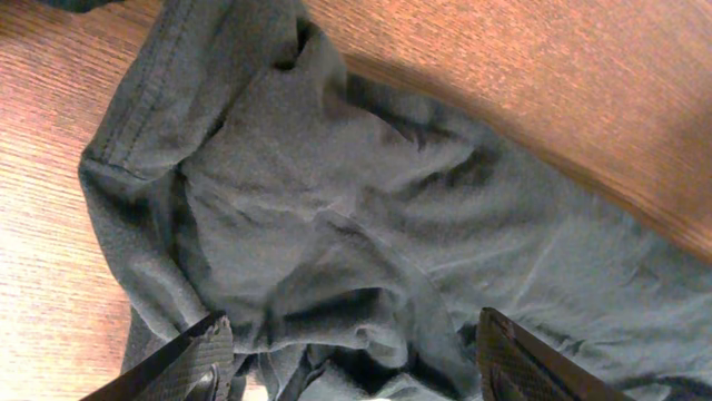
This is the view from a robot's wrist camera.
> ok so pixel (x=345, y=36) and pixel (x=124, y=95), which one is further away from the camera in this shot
pixel (x=345, y=36)
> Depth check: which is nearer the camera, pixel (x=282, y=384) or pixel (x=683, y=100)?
pixel (x=282, y=384)
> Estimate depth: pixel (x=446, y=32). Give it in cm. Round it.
19
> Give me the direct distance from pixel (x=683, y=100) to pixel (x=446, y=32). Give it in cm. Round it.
21
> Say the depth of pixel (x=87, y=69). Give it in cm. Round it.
15
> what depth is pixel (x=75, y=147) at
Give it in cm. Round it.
15
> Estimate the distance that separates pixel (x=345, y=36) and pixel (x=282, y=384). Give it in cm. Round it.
19
